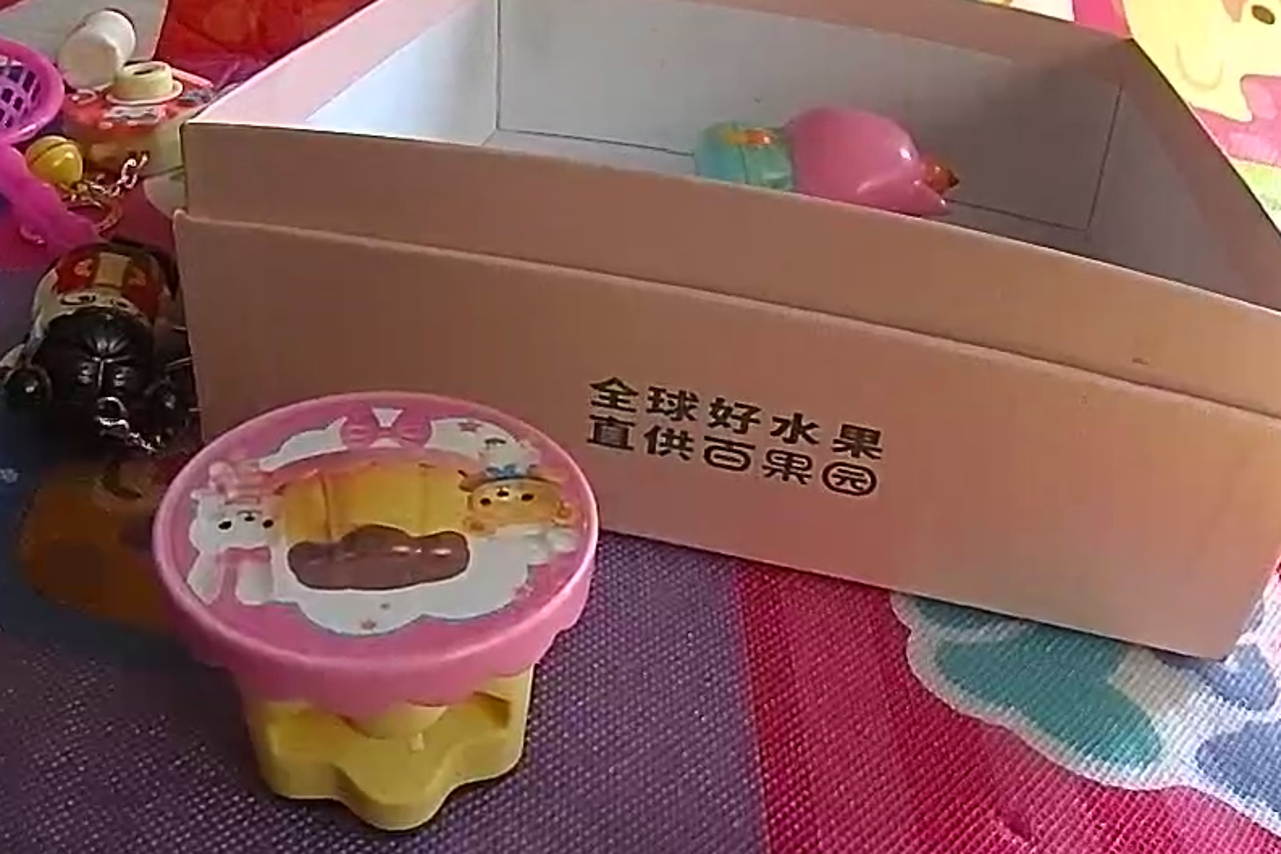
Q1. Along the viewing direction, how far away is the pink cardboard box near 740,456 in meters? Just the number.
A1. 0.197

Q2. Measure the width of the pink-topped toy cup near 377,585 from the image. (Unit: meters) Just the number.
A2. 0.052

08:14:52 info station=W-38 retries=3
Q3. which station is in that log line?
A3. station W-38

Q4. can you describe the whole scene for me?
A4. an open pink box with dark chinese characters on its side sits on a colourful mat, with a pink and teal plastic toy inside it. in front of it is a round toy with a pink top and a yellow base. more small toys and trinkets, some with metal chains, are piled up on the left.

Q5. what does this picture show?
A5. it shows an open cardboard box with chinese writing on it and some colourful plastic toys on a patterned mat.

Q6. Compare the depth of the pink toy near 853,157 and the pink-topped toy cup near 377,585; which is closer to the camera?
A6. pink-topped toy cup

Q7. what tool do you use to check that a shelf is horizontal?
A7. a spirit level

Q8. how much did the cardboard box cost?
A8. i can't tell what it cost from a photo.

